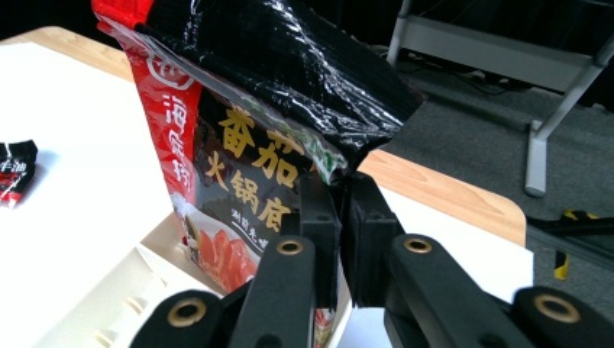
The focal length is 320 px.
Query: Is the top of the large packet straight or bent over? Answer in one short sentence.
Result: The top of the large packet is bent over.
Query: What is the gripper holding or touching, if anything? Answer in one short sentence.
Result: The gripper is holding a large red and black food packet.
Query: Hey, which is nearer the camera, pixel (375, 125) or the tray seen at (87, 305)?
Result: pixel (375, 125)
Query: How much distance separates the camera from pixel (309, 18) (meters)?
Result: 0.075
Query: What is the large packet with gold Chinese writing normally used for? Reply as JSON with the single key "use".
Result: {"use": "making tomato hot pot soup"}
